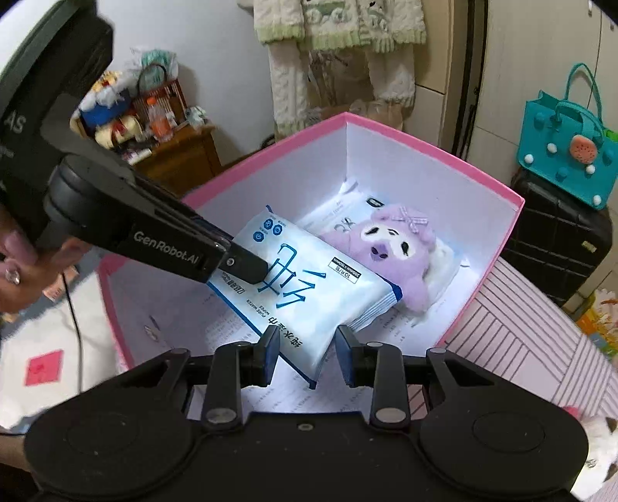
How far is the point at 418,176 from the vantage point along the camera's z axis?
0.258 metres

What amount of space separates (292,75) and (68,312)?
3.132 feet

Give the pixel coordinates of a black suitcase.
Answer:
(556, 247)

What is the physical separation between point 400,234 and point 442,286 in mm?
71

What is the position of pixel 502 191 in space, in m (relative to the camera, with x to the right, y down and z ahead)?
(0.165, -0.063, 0.191)

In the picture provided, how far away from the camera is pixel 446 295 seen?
0.253 metres

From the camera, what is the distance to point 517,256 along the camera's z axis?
27.13 inches

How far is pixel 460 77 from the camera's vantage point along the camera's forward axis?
805 millimetres

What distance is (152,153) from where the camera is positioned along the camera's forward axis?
83.7cm

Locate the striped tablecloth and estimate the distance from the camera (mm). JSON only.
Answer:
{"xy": [513, 347], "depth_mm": 216}

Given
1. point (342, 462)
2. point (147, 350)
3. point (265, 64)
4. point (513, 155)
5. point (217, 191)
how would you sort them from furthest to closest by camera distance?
point (265, 64)
point (513, 155)
point (217, 191)
point (147, 350)
point (342, 462)

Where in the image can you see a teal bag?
[568,151]

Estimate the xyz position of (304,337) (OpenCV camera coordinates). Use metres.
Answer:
(0.000, 0.038, 0.153)

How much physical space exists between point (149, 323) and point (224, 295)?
94mm

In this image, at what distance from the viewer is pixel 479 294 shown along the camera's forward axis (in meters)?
0.256

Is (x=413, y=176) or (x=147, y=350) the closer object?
(x=147, y=350)

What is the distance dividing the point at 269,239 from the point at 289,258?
2.3 centimetres

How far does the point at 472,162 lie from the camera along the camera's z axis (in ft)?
2.815

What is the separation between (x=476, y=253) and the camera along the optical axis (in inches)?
9.87
